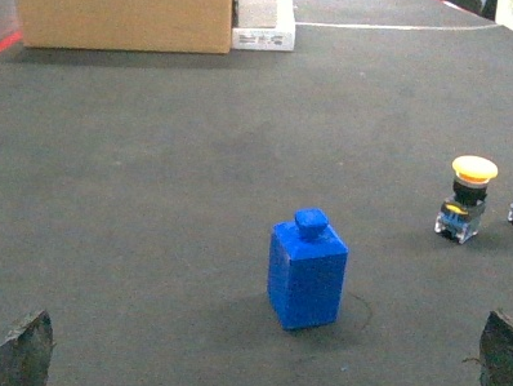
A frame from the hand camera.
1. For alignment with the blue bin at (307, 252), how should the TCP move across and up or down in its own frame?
right: 5.7 cm, then down: 14.0 cm
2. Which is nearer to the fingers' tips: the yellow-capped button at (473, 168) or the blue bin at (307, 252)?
blue bin
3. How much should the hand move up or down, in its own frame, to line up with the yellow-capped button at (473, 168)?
down: 13.1 cm
